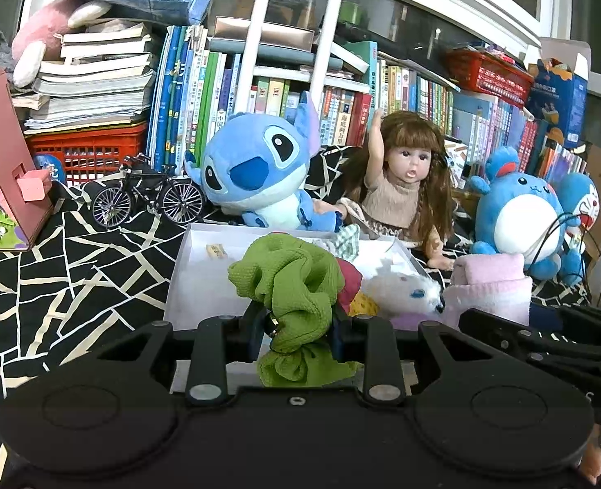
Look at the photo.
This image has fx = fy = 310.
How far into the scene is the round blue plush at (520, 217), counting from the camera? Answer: 44.2 centimeters or so.
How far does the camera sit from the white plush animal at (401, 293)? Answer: Roughly 29.0 centimeters.
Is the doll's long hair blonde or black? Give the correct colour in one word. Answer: Brown
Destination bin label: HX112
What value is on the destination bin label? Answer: It is HX112
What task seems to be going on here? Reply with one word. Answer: Sorting
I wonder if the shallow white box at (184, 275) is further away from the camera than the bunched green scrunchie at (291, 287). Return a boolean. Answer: true
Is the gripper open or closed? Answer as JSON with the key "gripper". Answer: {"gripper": "closed"}
